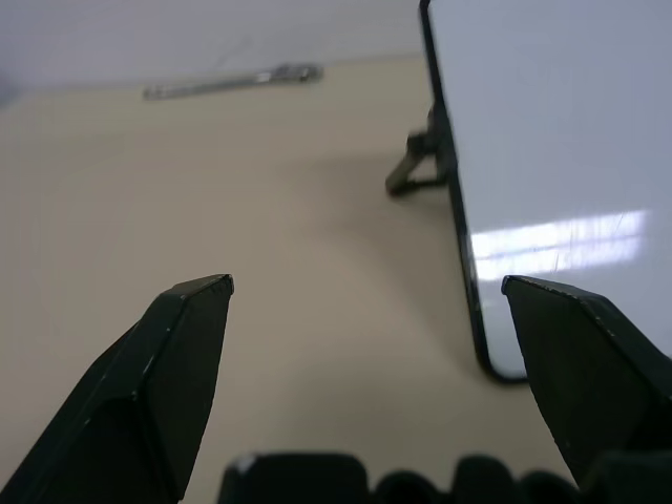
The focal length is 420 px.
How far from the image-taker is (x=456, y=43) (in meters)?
0.215

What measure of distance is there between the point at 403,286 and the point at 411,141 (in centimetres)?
7.8

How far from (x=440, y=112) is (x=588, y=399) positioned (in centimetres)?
16.5

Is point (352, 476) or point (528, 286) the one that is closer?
point (352, 476)

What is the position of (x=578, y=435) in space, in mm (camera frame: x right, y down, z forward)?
(44, 33, 74)

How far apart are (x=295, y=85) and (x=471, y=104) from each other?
0.911 ft

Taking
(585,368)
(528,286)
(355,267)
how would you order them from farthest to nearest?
(355,267) → (528,286) → (585,368)

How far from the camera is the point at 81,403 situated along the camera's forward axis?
58 mm

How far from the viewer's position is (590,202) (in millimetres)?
195

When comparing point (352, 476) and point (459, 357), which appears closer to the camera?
point (352, 476)

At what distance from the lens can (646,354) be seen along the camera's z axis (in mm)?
65

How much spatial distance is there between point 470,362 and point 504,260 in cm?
5.0

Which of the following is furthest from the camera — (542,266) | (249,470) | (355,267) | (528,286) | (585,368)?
(355,267)

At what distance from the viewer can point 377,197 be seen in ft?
0.939

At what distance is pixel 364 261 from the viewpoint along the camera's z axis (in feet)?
0.810

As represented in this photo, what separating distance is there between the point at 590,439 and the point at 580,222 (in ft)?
0.487

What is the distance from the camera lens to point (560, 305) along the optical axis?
81 mm

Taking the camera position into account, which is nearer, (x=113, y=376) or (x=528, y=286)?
(x=113, y=376)

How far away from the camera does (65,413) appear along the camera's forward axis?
57 millimetres

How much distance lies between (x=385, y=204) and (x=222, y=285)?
199mm

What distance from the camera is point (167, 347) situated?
2.61 inches

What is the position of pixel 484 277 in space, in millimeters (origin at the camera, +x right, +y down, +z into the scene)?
(68, 11, 189)

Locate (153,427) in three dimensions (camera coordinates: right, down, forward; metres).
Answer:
(-0.028, 0.026, 0.062)
